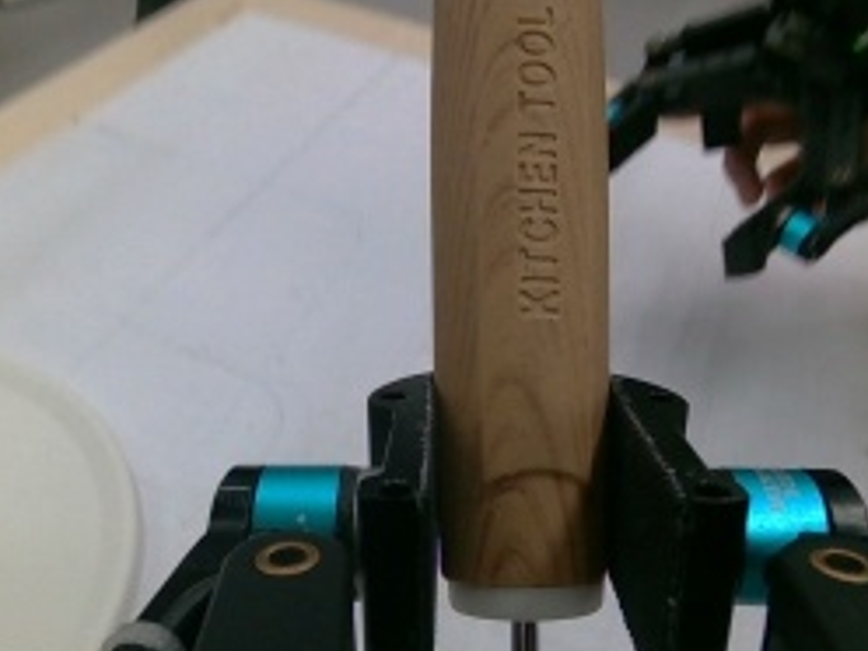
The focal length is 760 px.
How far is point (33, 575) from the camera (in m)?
0.26
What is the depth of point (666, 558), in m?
0.08
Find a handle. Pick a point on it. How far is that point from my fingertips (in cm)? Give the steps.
Where the fingertips would meet: pixel (517, 449), depth ≈ 11.2 cm
Handle: pixel (516, 33), depth ≈ 9.5 cm
Ahead = object depth - fingertip depth = 9.5 - 11.2 = -1.7 cm
Right of the fingertips ≈ -0.2 cm
Down from the fingertips ≈ -5.3 cm
Straight-line distance = √(ahead² + right² + down²) = √((-1.7)² + (-0.2)² + (-5.3)²) = 5.6 cm
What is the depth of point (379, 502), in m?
0.08
